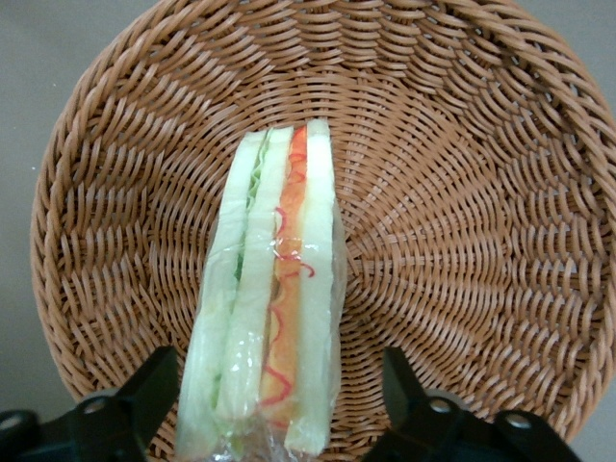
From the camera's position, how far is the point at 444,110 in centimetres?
20.5

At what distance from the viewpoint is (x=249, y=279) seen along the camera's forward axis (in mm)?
136

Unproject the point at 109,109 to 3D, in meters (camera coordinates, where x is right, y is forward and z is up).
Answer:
(-0.097, 0.178, 0.061)

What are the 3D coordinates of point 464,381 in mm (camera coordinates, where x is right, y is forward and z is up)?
(93, 223, -88)

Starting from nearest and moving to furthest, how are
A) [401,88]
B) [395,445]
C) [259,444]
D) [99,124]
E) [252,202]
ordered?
[395,445], [259,444], [252,202], [99,124], [401,88]

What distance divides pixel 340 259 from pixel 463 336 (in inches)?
4.49

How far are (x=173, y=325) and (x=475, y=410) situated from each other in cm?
18.7

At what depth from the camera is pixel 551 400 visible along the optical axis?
0.187 metres

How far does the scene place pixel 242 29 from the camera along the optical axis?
0.584 ft

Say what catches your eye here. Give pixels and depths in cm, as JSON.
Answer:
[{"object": "sandwich", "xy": [274, 278], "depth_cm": 13.5}, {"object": "woven basket", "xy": [462, 192], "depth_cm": 20.9}]

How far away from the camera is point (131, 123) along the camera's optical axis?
0.190 m

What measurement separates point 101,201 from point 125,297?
0.058m

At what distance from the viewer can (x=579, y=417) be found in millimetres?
180

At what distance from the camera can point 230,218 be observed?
0.507 ft

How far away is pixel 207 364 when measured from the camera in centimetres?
12.3

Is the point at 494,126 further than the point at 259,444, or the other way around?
the point at 494,126

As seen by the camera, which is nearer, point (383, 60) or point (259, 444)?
point (259, 444)

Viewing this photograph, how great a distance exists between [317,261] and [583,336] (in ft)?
0.470
